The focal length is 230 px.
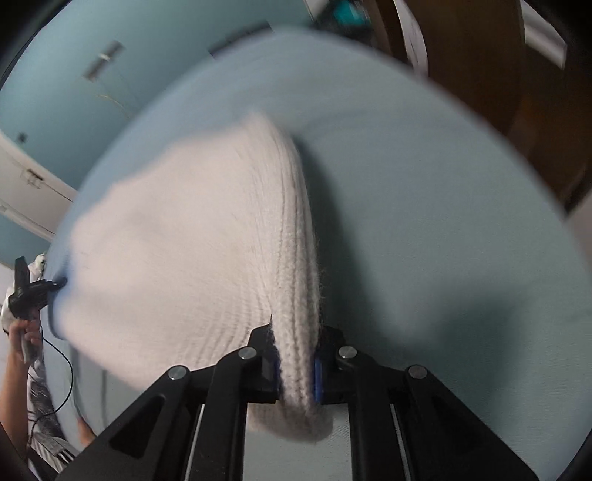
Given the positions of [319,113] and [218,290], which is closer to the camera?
[218,290]

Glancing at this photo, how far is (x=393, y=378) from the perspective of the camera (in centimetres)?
6.6

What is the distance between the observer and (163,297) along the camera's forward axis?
169 mm

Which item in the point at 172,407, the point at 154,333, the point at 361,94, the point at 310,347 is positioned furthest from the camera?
the point at 361,94

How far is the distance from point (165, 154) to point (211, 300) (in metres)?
0.264

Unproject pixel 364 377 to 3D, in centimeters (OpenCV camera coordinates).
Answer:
(2.2, 4.0, 6.3)

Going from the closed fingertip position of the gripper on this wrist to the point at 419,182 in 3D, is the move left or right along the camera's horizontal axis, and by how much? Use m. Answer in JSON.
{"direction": "right", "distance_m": 0.098}

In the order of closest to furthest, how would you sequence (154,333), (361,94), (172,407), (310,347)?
(172,407) < (310,347) < (154,333) < (361,94)

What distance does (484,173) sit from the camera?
139 millimetres

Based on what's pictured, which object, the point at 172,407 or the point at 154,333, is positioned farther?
the point at 154,333

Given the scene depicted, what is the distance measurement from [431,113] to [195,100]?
1.314 ft

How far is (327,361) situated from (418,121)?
23.4 centimetres

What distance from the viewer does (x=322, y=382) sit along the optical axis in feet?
0.222

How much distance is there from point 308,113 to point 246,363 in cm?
25.2

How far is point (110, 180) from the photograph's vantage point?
0.339 m

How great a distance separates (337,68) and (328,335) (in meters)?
0.350

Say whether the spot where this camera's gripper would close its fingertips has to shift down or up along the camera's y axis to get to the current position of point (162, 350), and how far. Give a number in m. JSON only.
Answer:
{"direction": "down", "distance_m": 0.041}

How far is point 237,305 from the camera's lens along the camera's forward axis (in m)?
0.146

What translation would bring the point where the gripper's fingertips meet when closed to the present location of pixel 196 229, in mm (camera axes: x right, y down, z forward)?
(-92, -57, 61)

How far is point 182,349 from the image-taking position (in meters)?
0.142

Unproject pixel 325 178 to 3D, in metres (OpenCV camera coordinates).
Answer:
(0.023, -0.063, 0.184)

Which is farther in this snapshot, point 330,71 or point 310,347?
point 330,71

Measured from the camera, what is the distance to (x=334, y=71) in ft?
0.819

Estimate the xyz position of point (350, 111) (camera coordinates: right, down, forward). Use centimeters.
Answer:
(5.9, -15.5, 20.9)

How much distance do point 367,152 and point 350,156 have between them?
1.7 cm

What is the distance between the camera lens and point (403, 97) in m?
0.199

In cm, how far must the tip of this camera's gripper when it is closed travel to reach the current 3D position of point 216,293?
6.6
